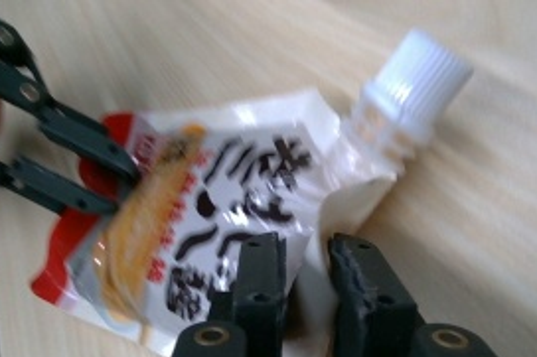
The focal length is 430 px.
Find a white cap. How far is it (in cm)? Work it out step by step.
Pixel: (421, 79)
Opposite edges: (388, 63), (446, 107)
Apparent size = sqrt((446 - 388)**2 + (107 - 63)**2) = 73 px
Real size ~ 1.7 cm
Depth = focal length * real size / apparent size = 430 * 1.7 / 73 = 10.0 cm
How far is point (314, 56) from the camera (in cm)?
14.8
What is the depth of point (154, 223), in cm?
14.2
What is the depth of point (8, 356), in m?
0.210
